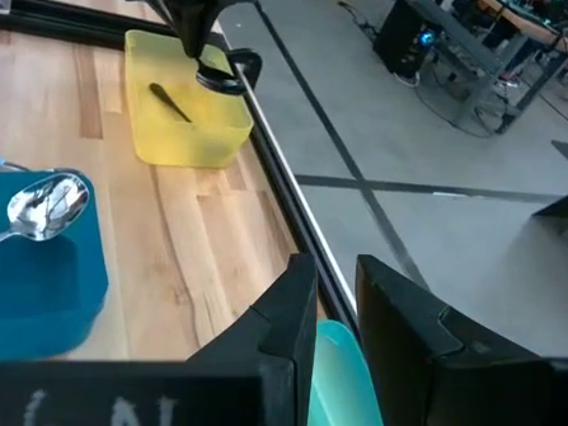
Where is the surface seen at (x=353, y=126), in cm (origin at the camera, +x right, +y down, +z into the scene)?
(43.6, -53.7, 254.4)

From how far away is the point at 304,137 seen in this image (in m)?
2.240

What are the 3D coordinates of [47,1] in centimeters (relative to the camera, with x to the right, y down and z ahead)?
(-32.5, -29.1, 57.8)

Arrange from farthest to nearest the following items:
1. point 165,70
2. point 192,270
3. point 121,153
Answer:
point 165,70, point 121,153, point 192,270

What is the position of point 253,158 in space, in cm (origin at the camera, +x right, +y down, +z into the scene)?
(-3.9, -7.2, 54.2)

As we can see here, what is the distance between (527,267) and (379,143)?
3.565 ft

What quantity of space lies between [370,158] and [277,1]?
83.46 inches

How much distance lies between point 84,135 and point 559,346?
2.119 m

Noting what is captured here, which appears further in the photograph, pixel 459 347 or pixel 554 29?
pixel 554 29

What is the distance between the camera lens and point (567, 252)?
2.424 meters

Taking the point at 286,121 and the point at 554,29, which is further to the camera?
the point at 554,29

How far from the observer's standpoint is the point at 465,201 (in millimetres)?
2404

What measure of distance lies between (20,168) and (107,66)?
22.8 centimetres

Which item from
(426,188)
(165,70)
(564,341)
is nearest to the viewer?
(165,70)

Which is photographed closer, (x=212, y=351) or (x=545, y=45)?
(x=212, y=351)

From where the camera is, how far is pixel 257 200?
0.490m

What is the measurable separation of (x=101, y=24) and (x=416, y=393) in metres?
0.680

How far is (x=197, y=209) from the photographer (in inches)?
17.61

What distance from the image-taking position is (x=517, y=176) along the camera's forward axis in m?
2.904

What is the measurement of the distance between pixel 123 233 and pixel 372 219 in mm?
1671

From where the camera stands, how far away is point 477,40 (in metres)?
2.932

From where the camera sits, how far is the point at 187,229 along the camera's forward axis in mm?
423

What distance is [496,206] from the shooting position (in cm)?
249.1
